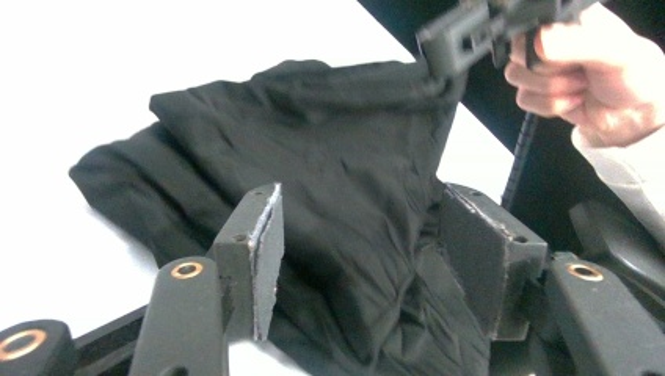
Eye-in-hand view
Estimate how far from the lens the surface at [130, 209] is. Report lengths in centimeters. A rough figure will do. 13 cm
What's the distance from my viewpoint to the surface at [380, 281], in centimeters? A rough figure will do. 18 cm
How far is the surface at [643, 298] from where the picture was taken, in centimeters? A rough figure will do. 29 cm
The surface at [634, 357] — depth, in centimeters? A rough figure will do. 5 cm
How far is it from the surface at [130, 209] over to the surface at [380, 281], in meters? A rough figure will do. 0.12 m
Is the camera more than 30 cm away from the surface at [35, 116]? No
